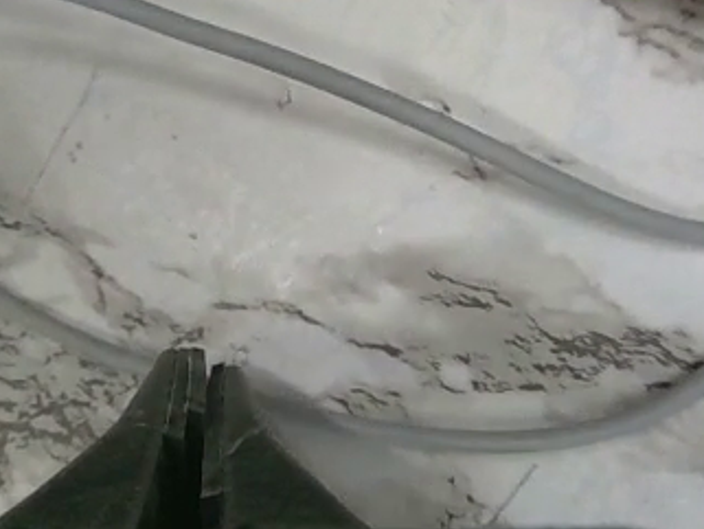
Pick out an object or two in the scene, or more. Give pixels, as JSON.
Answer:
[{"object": "thin grey cable", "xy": [417, 117]}]

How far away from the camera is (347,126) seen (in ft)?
0.539

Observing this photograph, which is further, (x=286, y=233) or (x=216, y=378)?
(x=286, y=233)

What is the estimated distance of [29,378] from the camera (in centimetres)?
16.6

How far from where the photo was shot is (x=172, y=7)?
0.555 ft

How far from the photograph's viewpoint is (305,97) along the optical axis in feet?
0.543

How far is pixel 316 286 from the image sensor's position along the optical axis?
6.40 inches

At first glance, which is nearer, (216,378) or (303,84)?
(216,378)

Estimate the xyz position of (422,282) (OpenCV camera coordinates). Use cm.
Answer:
(1.2, 0.3, 16.1)

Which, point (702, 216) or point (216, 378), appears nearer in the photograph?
point (216, 378)

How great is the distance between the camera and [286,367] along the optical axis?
0.162m

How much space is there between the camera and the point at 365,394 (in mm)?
160

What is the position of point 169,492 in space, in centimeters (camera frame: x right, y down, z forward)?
(-1.9, 2.4, 8.8)

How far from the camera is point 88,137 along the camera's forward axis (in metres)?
0.169

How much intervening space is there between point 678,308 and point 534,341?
0.025 metres

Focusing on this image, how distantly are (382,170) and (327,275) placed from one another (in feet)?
0.073

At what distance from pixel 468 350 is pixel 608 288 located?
0.088ft

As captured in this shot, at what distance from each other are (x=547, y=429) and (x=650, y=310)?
2.7cm
